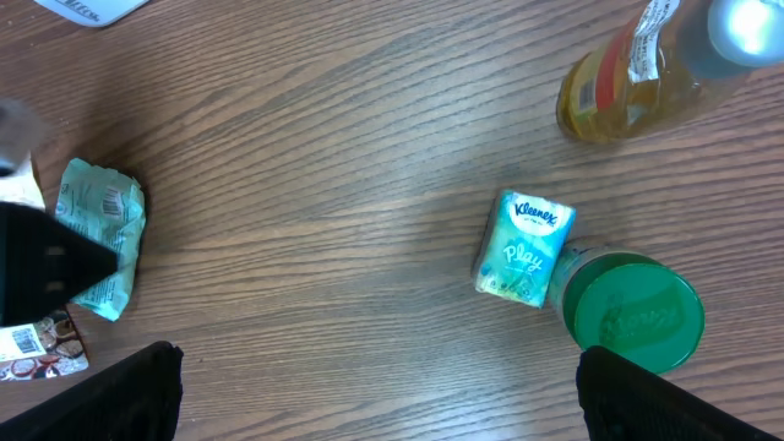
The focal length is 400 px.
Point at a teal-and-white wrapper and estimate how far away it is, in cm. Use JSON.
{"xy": [102, 196], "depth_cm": 33.2}
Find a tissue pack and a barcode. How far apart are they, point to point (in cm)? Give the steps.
Tissue pack: at (529, 224), depth: about 26.6 cm
Barcode: at (22, 336), depth: about 35.4 cm
Offset across the image: about 43.5 cm
Depth offset = 35.4 - 26.6 = 8.8 cm
Distance = sqrt(offset across the image^2 + depth offset^2) = sqrt(43.5^2 + 8.8^2) = 44.4 cm
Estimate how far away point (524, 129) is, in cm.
28.7
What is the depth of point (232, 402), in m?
0.36
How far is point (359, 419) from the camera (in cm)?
33.9
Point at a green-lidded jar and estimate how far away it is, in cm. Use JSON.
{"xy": [627, 305], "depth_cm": 21.4}
